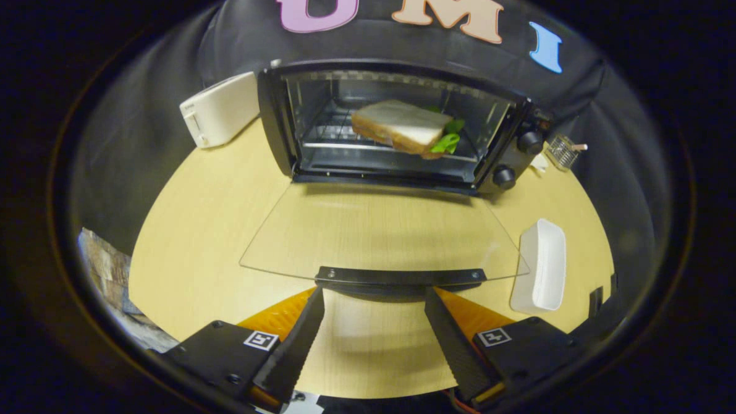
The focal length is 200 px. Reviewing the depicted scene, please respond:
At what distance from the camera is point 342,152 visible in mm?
273

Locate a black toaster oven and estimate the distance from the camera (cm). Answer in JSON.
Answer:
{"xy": [508, 147], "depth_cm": 19.2}

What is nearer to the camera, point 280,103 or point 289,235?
point 280,103

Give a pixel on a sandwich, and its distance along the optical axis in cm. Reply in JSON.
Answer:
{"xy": [403, 126], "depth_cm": 20.8}

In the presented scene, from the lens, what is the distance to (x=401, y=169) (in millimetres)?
269

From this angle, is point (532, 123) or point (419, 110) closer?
point (532, 123)

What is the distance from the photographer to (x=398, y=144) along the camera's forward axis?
0.211 meters

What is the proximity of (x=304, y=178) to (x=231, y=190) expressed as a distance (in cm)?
14.4

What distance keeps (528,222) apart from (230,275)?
44.4 centimetres

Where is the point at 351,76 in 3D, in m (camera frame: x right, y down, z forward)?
(-0.017, -0.140, 0.151)

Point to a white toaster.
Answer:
(219, 110)

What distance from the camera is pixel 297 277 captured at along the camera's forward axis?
0.198 meters

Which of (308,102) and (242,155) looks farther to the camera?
(242,155)

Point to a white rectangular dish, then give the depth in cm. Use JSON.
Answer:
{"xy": [542, 264], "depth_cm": 16.7}

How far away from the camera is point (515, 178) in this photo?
8.59 inches

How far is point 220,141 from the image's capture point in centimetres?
34.9

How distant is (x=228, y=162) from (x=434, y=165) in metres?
0.375

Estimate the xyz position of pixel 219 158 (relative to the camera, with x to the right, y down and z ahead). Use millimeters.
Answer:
(-317, -120, 334)

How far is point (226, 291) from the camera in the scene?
174 mm

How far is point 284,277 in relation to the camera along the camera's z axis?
19.7 cm

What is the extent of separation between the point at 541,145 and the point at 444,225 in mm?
178
